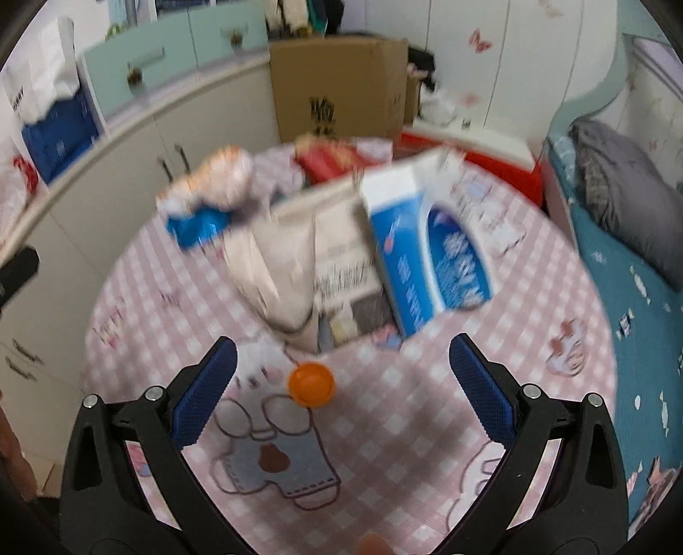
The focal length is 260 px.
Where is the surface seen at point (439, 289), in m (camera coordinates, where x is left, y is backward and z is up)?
(-0.073, -0.190, -0.020)

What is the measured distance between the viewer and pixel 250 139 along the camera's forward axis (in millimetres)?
886

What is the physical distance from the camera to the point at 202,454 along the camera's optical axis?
127 millimetres

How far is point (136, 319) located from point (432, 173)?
0.940 feet

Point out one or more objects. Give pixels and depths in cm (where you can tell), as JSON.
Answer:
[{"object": "cloth", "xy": [427, 427], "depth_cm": 14.1}, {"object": "orange cap", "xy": [310, 383], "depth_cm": 15.3}, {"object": "carton", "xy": [427, 252], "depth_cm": 18.5}, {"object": "bed", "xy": [632, 273]}]

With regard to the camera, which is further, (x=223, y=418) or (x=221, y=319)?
(x=221, y=319)

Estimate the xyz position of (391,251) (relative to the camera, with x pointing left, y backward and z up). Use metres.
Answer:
(-0.031, -0.165, 0.007)

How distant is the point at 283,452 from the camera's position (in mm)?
134

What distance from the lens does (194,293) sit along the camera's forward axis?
8.27 inches

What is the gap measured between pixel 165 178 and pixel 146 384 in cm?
69.3

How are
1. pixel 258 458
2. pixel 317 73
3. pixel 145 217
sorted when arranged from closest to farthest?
pixel 258 458
pixel 145 217
pixel 317 73

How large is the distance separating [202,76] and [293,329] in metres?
0.962

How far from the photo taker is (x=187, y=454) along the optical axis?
125 mm

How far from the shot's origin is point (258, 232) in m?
0.182

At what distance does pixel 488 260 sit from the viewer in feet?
0.550

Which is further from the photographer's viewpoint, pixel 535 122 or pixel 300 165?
pixel 535 122

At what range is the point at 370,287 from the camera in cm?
18.0

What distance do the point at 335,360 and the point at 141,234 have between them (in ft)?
0.949
